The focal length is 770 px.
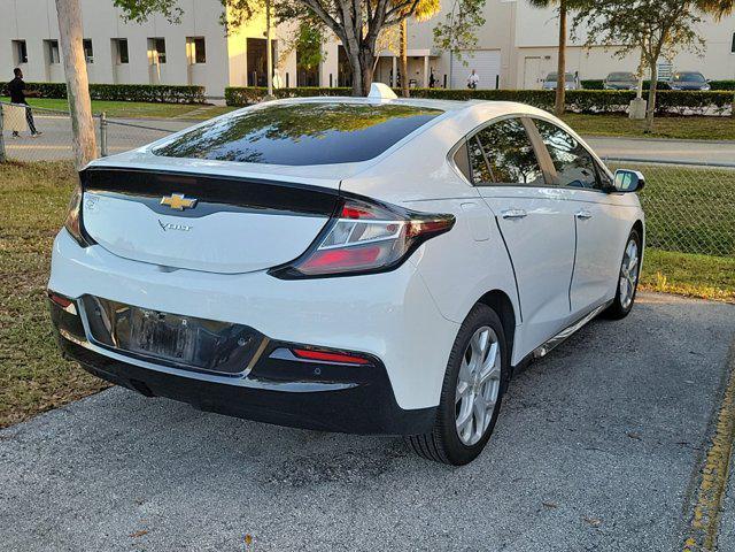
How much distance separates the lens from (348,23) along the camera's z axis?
11836mm

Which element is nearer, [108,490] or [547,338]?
[108,490]

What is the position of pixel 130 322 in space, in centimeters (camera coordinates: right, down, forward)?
(-98, 19, 319)

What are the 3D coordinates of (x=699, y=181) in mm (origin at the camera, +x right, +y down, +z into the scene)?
(5061, -1442, 11766)

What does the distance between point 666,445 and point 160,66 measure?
46042 millimetres

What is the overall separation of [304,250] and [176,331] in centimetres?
63

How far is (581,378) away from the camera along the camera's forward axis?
15.6 ft

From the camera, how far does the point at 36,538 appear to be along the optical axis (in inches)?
116

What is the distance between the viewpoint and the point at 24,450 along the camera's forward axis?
11.9ft

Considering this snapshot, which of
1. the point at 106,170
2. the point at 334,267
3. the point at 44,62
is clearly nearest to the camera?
the point at 334,267

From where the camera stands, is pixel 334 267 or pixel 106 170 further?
pixel 106 170

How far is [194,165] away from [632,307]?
4202mm

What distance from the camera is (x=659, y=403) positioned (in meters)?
4.40

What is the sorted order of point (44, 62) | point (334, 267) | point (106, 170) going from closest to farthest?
point (334, 267)
point (106, 170)
point (44, 62)

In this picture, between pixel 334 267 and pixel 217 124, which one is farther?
pixel 217 124

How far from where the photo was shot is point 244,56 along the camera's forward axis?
1736 inches

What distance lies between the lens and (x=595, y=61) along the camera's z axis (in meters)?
53.2

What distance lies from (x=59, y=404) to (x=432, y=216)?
7.75ft

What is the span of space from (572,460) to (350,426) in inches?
49.1

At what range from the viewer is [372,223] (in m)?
2.96

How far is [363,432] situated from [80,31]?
26.7 feet

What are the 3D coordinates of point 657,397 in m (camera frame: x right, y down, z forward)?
(1.68, 0.70, 4.48)

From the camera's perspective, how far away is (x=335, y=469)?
139 inches
